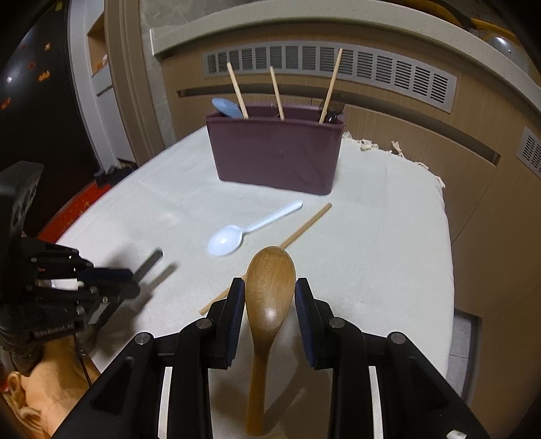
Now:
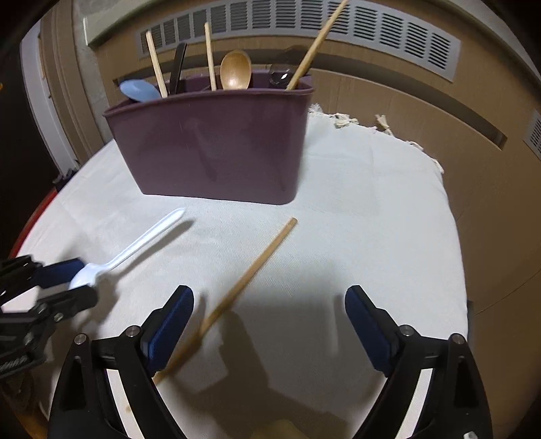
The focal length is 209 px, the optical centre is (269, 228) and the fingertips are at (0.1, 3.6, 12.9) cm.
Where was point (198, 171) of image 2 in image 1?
[265, 169]
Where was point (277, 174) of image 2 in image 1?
[320, 177]
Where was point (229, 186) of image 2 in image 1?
[287, 181]
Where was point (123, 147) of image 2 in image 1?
[214, 146]
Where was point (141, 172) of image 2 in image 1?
[223, 165]
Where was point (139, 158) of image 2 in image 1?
[224, 155]
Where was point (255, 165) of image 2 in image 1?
[307, 168]
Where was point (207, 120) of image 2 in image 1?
[277, 137]
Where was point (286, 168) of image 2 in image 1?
[326, 174]
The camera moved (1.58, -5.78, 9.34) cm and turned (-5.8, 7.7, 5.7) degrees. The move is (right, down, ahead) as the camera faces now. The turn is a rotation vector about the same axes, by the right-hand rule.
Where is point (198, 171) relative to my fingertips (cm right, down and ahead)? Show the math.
Same point in image 1: (265, 169)
Lens distortion: too large to triangulate
Depth by eye ≈ 16.7 cm
Right of the camera ≈ -6.1 cm
Down from the camera ≈ -4.9 cm
Offset = (right, down, depth) − fingertips = (-6.1, -4.9, 16.7) − (0.1, 3.6, 12.9) = (-6.2, -8.5, 3.8) cm
Between the fingers? no
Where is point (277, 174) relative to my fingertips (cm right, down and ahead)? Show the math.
Same point in image 1: (320, 177)
Lens distortion: too large to triangulate
Depth by eye ≈ 16.1 cm
Right of the camera = (x − centre x) × depth / focal length = (277 − 269) × 16.1 / 209 = 0.6 cm
Down from the camera = (y − centre y) × depth / focal length = (174 − 228) × 16.1 / 209 = -4.2 cm
Offset = (right, down, depth) − fingertips = (0.6, -4.2, 16.1) − (0.1, 3.6, 12.9) = (0.5, -7.8, 3.2) cm
Between the fingers? no
